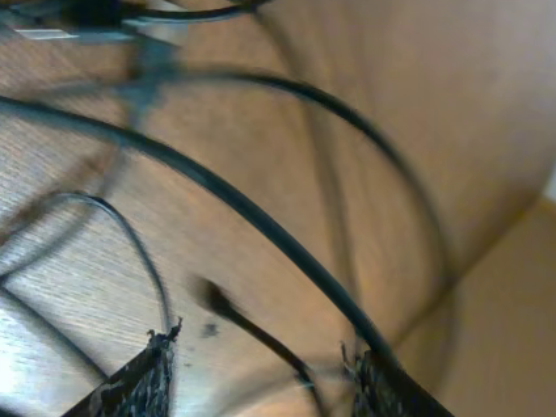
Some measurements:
**Could you tell me how far apart the surface at (x=236, y=328) and the surface at (x=548, y=159) really are?
A. 96.1 centimeters
B. 64.5 centimeters**
B

**Note to self: check how much farther the surface at (x=548, y=159) is from the camera than the surface at (x=220, y=276).
A. 88.2 centimeters
B. 21.8 centimeters
C. 43.9 centimeters**
C

**Compute the depth of the surface at (x=236, y=328) in camera coordinates.
A. 34.7 centimeters
B. 20.7 centimeters**
A

**depth from camera for the surface at (x=291, y=354)
A. 94.1 centimeters
B. 24.0 centimeters
C. 47.5 centimeters**
C

**At what distance from the camera does the surface at (x=0, y=367) appear?
A. 39.1 centimeters
B. 20.5 centimeters**
B

